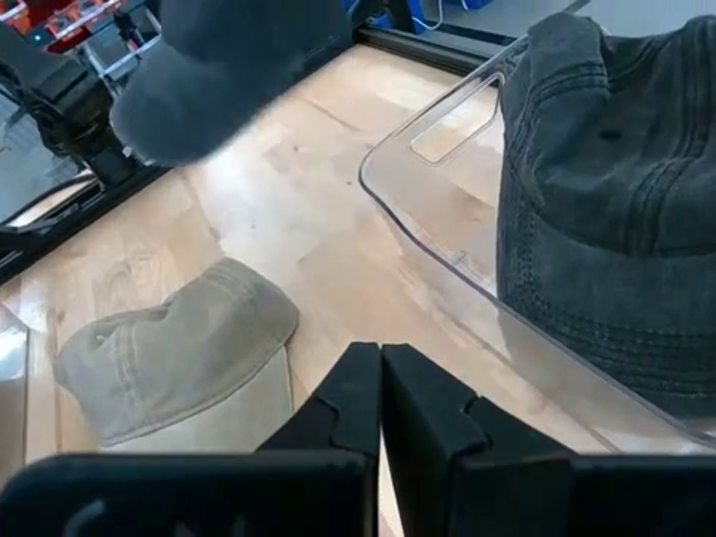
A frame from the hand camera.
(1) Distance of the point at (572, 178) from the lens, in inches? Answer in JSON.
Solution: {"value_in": 8.9}
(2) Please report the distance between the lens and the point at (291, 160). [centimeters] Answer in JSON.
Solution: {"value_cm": 52.3}
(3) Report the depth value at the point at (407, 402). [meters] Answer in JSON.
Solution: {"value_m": 0.078}
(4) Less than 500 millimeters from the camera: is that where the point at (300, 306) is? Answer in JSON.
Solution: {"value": true}
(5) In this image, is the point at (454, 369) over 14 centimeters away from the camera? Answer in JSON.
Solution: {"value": true}
